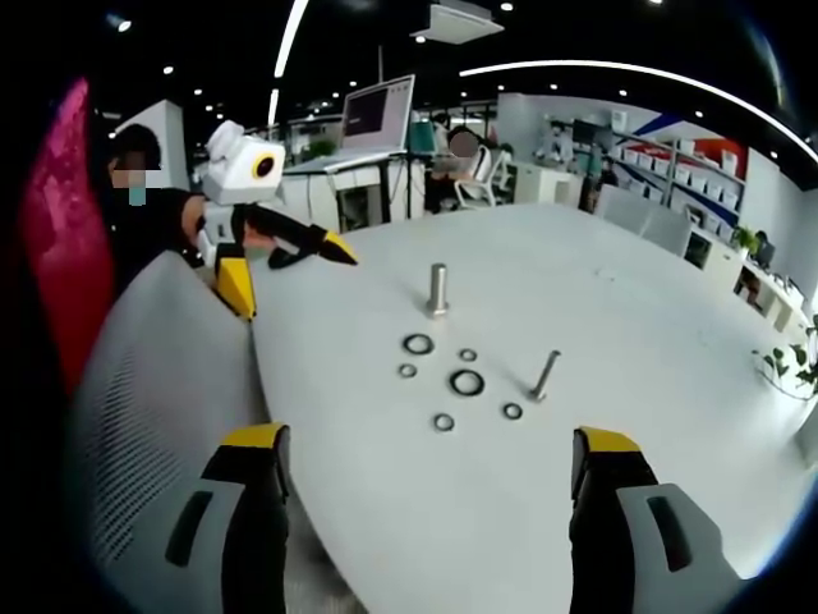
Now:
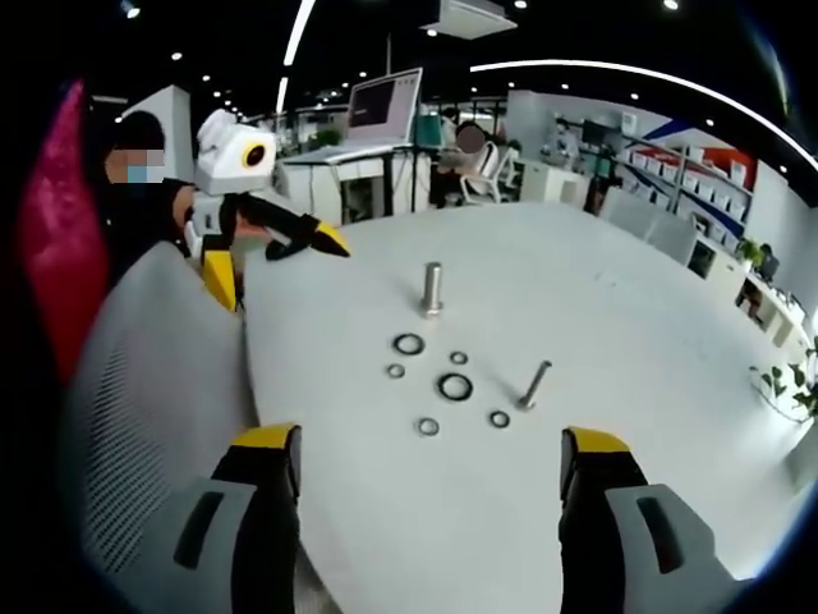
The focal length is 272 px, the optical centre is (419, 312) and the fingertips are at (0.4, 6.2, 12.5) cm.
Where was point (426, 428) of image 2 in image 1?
[442, 423]
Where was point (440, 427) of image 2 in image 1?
[455, 422]
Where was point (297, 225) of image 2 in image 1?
[305, 235]
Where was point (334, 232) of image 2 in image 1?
[340, 240]
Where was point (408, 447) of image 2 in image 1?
[423, 443]
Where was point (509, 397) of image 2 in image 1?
[520, 389]
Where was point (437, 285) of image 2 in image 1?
[443, 286]
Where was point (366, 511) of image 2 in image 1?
[383, 508]
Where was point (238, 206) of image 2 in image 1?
[246, 216]
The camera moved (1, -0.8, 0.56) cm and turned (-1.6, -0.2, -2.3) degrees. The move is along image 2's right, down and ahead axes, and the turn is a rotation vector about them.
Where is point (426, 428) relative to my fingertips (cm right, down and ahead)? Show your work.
Match in image 1: (442, 423)
Lens distortion: small
Corrected for the turn = (442, 423) rotated by (1.6, 0.2, 2.3) degrees = (438, 415)
Parallax in y = 415 − 428 = -13 px
Pixels from centre = 415 − 312 = 103 px
Depth = (focal length × move down − pixels from centre × move ahead) ÷ parallax = (272 × (-0.8) − 103 × 0.56) ÷ (-13) = (-217.6 − 57.68) ÷ (-13) = -275.28 ÷ (-13) = 21.2 cm
Right of the camera ≈ 0.6 cm
Down from the camera ≈ 9.7 cm
From the fingertips = (right, down, depth) − fingertips = (0.6, 9.7, 21.2) − (0.4, 6.2, 12.5) = (0.2, 3.5, 8.7) cm
Between the fingers? no
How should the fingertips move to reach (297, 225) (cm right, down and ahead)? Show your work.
Match in image 1: (305, 235)
Lens distortion: too large to triangulate
Depth by eye ≈ 23.3 cm
Right of the camera ≈ -11.8 cm
Down from the camera ≈ -8.3 cm
From the fingertips = (right, down, depth) − fingertips = (-11.8, -8.3, 23.3) − (0.4, 6.2, 12.5) = (-12.2, -14.5, 10.8) cm
Between the fingers? no
